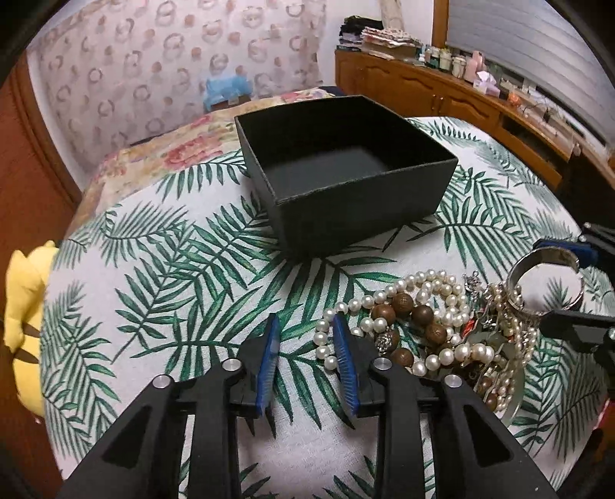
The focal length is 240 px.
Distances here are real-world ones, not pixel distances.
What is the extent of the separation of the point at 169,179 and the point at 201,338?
0.611ft

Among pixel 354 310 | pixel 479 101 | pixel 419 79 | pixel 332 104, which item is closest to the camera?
pixel 354 310

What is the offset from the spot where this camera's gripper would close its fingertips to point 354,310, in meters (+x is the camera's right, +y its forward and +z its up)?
(0.028, 0.003, 0.006)

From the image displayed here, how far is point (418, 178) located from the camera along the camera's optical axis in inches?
4.86

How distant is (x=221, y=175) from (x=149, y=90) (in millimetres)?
1835

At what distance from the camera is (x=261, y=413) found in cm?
6.5

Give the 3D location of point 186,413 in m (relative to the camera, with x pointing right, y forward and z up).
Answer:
(-0.042, 0.062, -0.053)

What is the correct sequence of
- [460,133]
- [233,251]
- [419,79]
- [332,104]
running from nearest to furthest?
[233,251] < [332,104] < [460,133] < [419,79]

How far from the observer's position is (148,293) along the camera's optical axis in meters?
0.141

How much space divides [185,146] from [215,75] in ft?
3.357

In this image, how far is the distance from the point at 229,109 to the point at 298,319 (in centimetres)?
129.0

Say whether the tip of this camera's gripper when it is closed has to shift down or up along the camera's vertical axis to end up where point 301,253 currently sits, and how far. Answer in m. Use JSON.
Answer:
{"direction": "up", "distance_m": 0.040}

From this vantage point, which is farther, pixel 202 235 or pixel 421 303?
pixel 202 235

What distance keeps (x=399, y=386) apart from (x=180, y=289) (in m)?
0.142

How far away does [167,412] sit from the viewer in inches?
2.06

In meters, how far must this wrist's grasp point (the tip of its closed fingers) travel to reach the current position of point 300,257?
0.040

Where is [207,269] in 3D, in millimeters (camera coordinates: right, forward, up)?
(-68, 152, -5)

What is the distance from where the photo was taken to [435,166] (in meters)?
0.121

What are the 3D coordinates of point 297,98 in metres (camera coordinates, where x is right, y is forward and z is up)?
(-0.053, 1.069, 0.888)

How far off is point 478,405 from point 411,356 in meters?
0.054

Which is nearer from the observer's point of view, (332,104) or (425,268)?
(425,268)

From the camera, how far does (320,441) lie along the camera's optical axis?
0.094 m

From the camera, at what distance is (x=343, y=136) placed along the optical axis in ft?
0.697

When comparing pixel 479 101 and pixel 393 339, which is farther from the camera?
pixel 479 101

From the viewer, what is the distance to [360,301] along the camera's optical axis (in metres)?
0.136

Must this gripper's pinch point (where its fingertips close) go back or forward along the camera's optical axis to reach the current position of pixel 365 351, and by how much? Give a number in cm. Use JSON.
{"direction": "back", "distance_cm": 4.2}

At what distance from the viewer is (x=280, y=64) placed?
4.580 feet
